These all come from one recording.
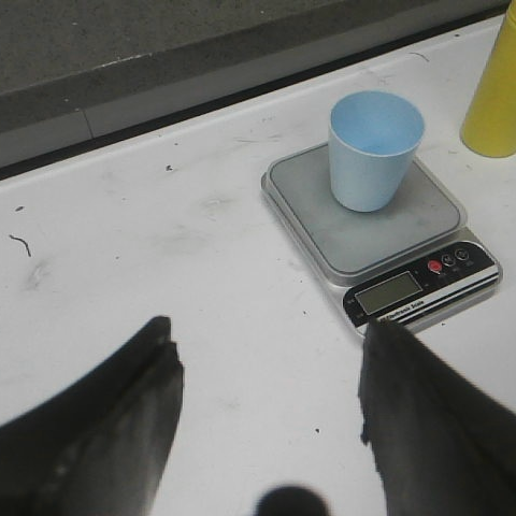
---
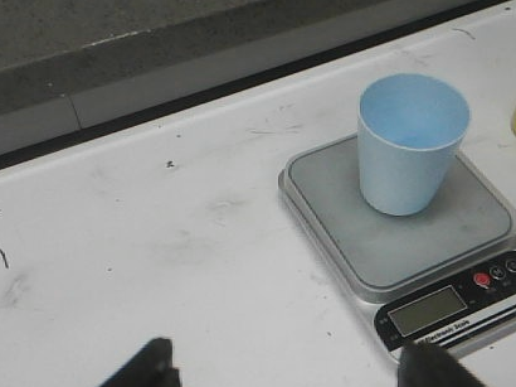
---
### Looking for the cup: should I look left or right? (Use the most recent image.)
right

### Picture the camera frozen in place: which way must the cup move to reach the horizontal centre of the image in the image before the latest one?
left

